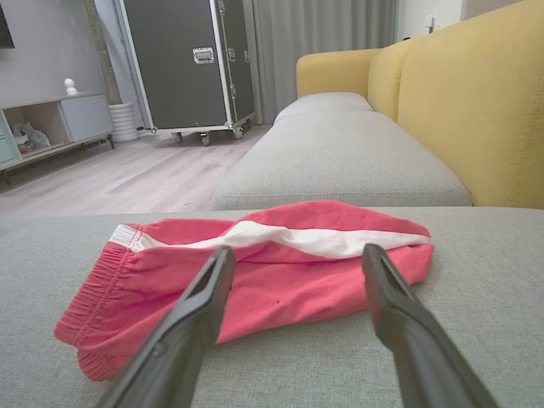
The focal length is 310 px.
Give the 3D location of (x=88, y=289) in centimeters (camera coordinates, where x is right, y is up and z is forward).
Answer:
(-11.6, -5.5, 20.1)

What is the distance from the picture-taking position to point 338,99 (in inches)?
84.96

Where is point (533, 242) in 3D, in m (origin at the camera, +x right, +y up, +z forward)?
(0.296, -0.043, 0.328)

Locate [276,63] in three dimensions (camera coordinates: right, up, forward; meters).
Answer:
(0.055, 1.521, 3.537)

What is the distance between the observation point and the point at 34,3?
2684 mm

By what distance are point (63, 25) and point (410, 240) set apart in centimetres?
370.4

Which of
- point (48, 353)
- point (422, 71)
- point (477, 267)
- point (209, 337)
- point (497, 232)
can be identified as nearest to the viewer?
point (209, 337)

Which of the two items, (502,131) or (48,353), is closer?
(48,353)

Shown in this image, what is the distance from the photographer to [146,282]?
0.699 ft

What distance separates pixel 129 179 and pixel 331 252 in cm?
206.2

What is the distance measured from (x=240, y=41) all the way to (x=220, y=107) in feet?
2.674

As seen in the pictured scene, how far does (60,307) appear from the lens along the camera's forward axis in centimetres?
29.0

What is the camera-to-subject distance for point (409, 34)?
2.625 meters

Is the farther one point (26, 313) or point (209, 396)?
point (26, 313)

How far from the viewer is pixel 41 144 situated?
8.188 feet

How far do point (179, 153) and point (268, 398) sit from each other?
2670 mm

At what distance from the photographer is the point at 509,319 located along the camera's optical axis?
0.223 m

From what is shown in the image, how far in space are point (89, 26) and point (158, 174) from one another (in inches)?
86.96

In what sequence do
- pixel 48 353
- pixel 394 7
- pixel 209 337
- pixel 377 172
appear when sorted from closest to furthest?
pixel 209 337 → pixel 48 353 → pixel 377 172 → pixel 394 7

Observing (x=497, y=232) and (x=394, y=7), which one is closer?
(x=497, y=232)

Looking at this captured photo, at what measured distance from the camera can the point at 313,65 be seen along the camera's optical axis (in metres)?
2.722

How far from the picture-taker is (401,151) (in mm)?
792

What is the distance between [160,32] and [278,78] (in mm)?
1396
